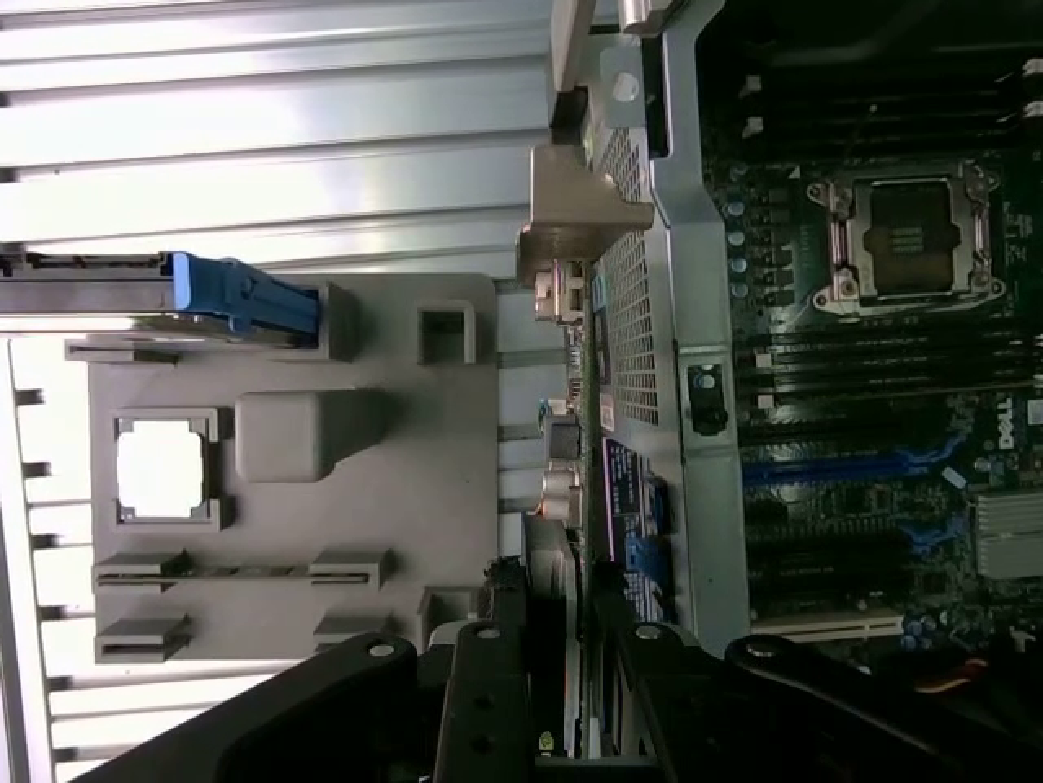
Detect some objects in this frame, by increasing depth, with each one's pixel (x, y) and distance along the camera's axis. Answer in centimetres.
computer motherboard: [884, 238]; 32.8 cm
silver CPU chip: [903, 238]; 32.8 cm
open metal computer case: [791, 252]; 32.8 cm

